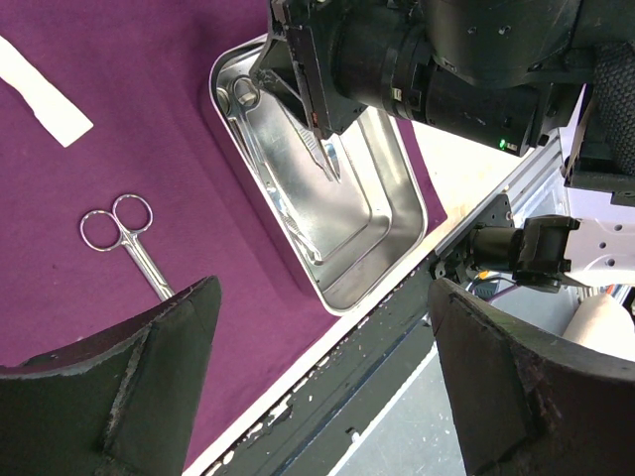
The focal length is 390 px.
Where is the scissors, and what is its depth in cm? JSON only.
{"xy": [129, 237], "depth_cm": 27.8}
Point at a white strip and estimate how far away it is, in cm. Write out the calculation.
Position in the image: (58, 114)
Endpoints: (26, 101), (47, 81)
Size in pixels = √((47 - 26)² + (101 - 81)²) = 29 px
Physical size ≈ 1.7 cm
Depth = focal length · physical size / size in pixels = 390 · 1.7 / 29 = 22.9 cm
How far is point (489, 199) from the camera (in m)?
0.573
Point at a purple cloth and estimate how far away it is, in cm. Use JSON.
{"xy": [131, 61], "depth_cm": 26.7}
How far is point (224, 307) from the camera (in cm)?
33.0
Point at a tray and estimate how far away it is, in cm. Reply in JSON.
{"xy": [340, 195], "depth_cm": 39.6}
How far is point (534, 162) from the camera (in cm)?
64.8
